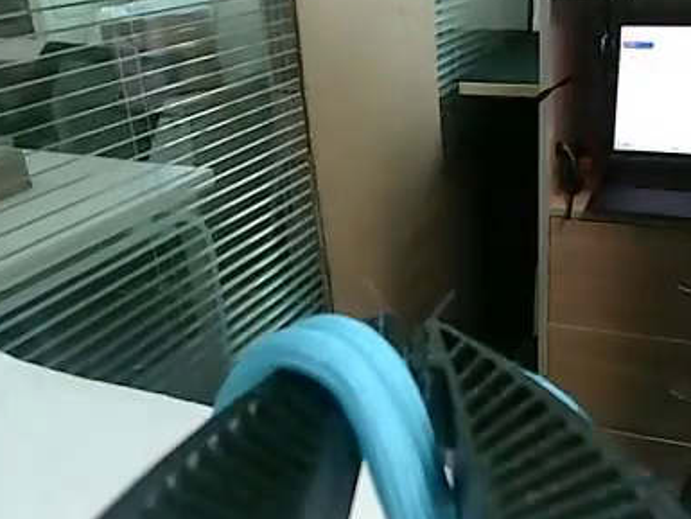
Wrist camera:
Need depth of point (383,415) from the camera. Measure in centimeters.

11.3 cm

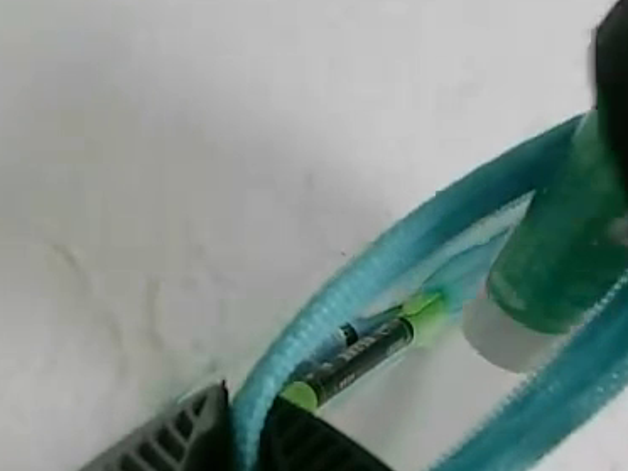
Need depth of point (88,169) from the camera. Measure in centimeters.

32.2 cm

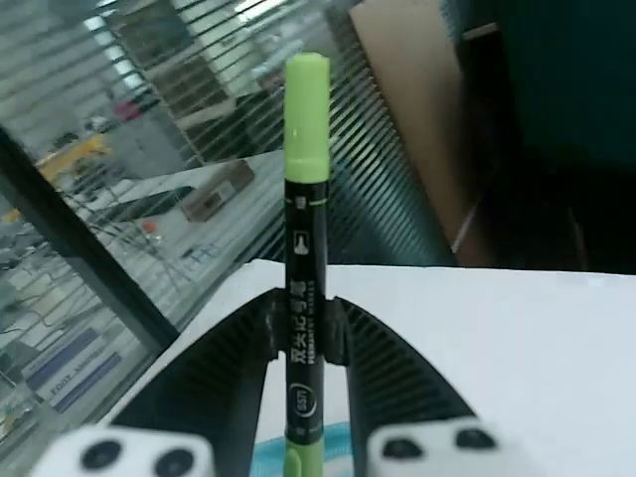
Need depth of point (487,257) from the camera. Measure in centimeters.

162.1 cm

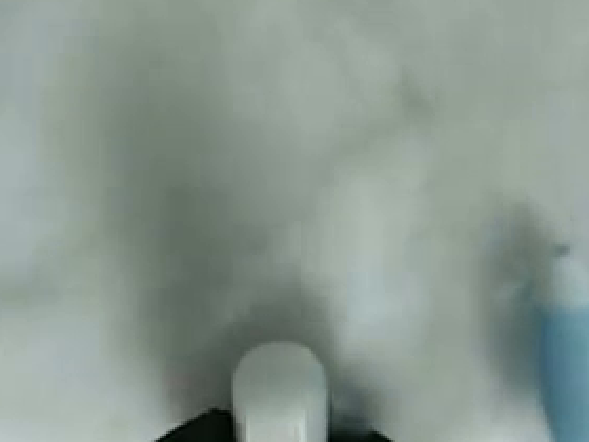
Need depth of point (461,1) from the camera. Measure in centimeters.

11.4 cm

